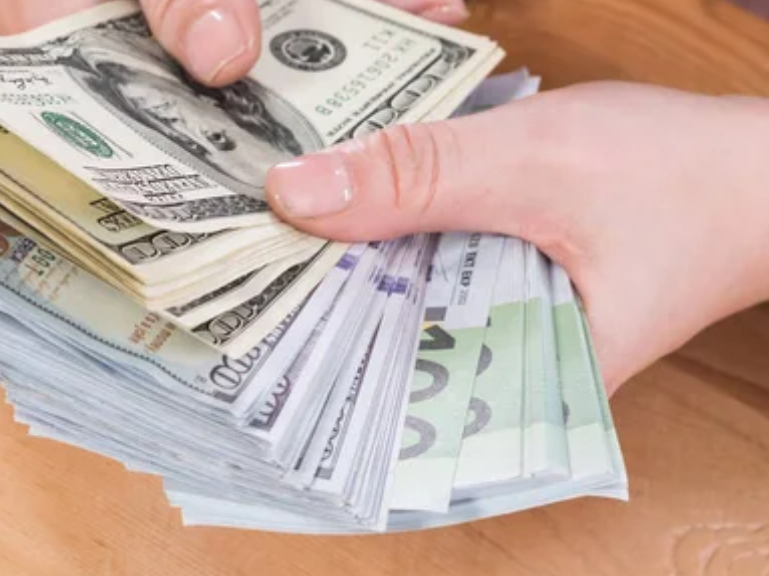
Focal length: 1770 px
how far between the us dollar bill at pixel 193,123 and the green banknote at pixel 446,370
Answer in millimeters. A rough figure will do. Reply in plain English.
~85 mm
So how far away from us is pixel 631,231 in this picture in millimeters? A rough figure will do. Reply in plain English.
409 mm or so.
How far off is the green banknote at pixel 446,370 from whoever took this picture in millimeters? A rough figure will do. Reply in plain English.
It's roughly 387 mm from the lens.
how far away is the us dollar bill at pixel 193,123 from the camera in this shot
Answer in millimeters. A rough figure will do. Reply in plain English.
I'd estimate 416 mm.
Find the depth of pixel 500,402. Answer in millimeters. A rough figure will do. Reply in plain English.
378 mm.
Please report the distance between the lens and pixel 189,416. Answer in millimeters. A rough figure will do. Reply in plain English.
Close to 362 mm.
